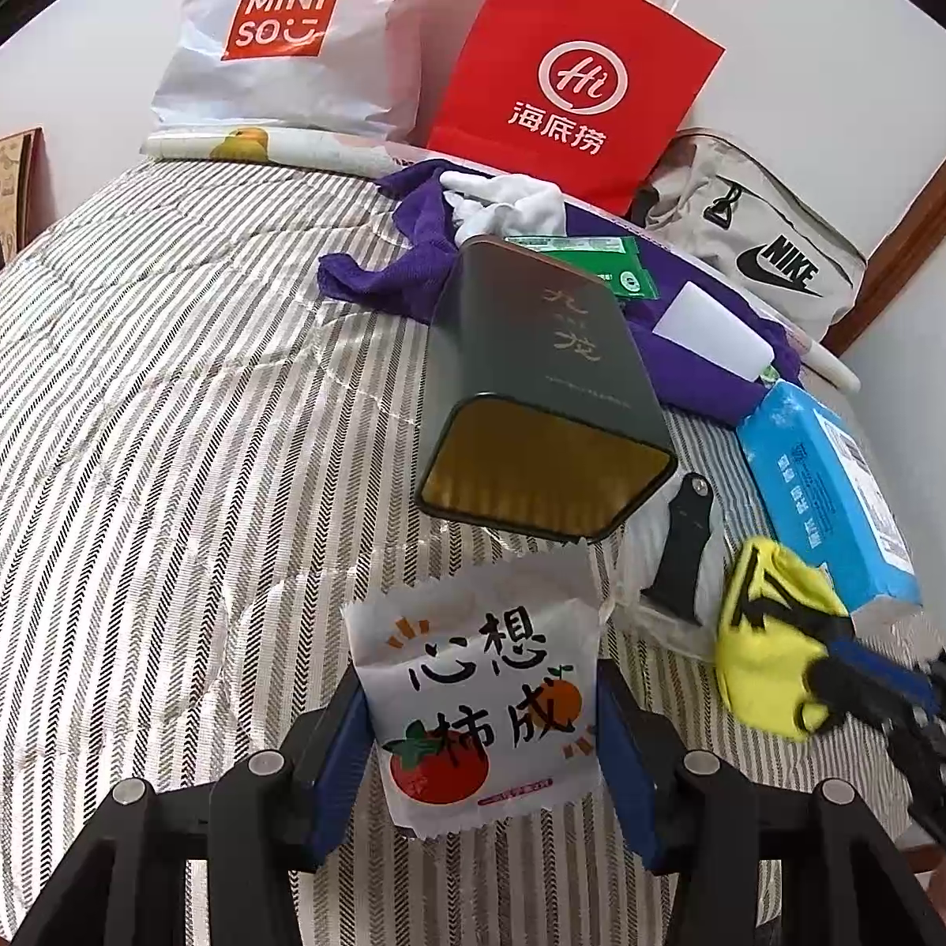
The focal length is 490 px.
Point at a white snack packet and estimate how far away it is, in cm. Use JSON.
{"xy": [474, 666], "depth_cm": 10.0}
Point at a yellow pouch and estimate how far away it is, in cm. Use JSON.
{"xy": [782, 609], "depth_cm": 17.2}
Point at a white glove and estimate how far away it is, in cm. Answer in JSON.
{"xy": [505, 206], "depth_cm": 25.3}
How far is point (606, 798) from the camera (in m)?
0.148
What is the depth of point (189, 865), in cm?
9.4
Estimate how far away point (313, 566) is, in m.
0.153
